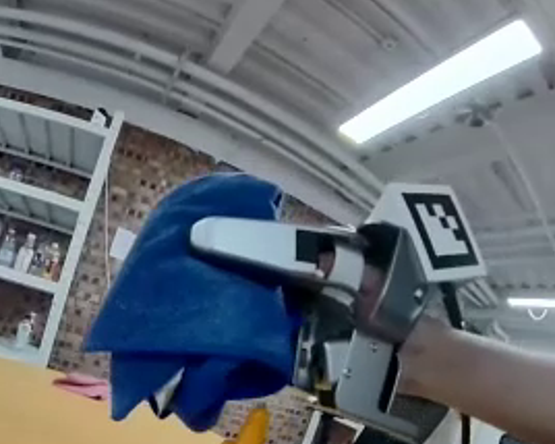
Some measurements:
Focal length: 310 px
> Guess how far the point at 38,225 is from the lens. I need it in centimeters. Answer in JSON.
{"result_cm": 169}
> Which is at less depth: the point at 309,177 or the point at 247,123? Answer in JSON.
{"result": "point at 247,123"}
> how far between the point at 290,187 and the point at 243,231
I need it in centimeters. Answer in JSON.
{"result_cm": 287}
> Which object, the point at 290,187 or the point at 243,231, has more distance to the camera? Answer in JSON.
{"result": "point at 290,187"}
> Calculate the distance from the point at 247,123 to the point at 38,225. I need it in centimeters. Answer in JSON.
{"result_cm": 171}
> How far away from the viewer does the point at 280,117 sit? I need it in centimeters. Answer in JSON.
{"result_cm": 239}
